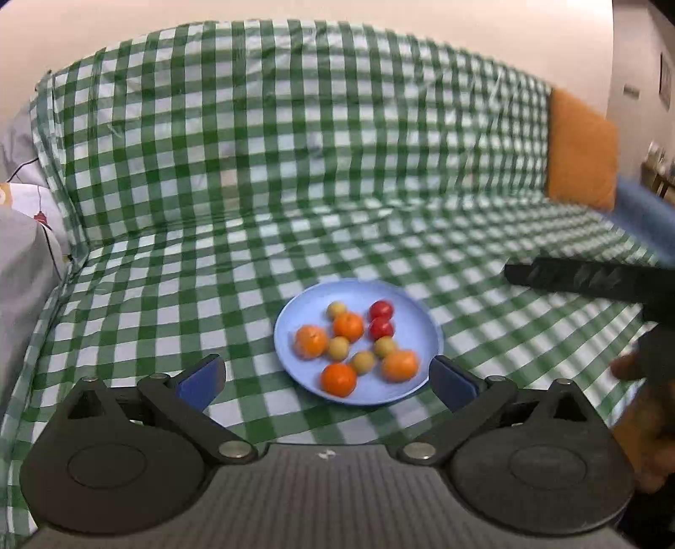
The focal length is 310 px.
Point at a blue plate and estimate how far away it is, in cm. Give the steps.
Location: (418, 332)
Edges: (274, 335), (442, 349)
Apparent span = √((442 − 274)² + (349 − 335)²) = 169 px
Real span ≈ 20.1 cm
Depth = focal length × real span / apparent span = 310 × 20.1 / 169 = 36.9 cm
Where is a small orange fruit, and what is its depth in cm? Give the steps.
Location: (310, 346)
Edges: (294, 340), (328, 344)
Apparent span = √((328 − 294)² + (344 − 340)²) = 34 px
Real span ≈ 3.9 cm
Depth = focal length × real span / apparent span = 310 × 3.9 / 34 = 35.6 cm
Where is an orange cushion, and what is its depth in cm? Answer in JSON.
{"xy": [570, 130], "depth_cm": 78.2}
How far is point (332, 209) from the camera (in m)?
0.669
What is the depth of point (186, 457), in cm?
5.2
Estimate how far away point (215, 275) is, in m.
0.480
